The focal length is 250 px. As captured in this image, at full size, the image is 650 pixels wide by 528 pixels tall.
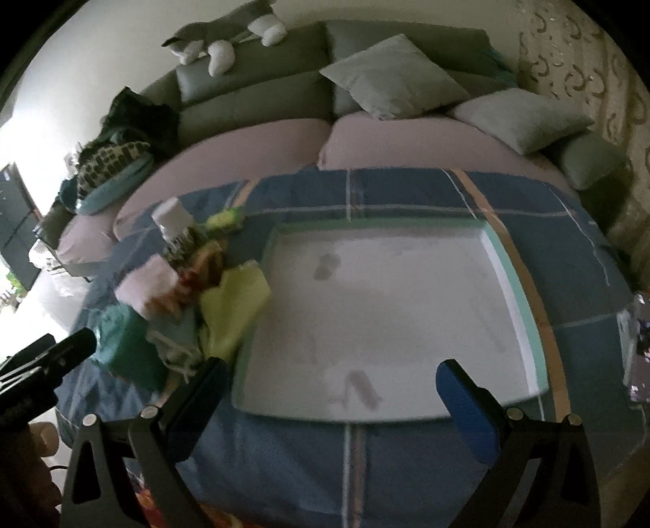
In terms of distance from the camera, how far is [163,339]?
21.6 cm

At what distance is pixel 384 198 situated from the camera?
0.383m

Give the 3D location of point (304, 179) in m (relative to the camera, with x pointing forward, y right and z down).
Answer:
(0.454, -0.049, -0.208)

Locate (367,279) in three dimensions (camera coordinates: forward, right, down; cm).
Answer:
(28.6, 4.3, -0.8)

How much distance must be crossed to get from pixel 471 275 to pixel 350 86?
815 millimetres

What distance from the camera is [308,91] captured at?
789mm

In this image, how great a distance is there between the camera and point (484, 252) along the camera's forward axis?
28.7 cm

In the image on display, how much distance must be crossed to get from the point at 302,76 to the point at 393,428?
1163 millimetres

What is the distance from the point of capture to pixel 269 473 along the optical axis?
17.1cm

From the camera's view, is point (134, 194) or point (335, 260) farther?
point (134, 194)

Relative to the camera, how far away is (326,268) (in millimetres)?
303

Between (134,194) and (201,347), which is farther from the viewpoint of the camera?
(134,194)

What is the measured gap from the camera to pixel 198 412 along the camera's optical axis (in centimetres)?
7.7

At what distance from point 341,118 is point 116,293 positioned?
95.2 centimetres

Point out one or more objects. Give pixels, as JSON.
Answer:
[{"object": "shallow green-edged tray", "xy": [540, 358]}]

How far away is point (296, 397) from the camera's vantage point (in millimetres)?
216

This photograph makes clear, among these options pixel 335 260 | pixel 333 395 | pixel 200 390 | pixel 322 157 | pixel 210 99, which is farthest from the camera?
pixel 210 99

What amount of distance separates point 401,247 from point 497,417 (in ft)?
0.881
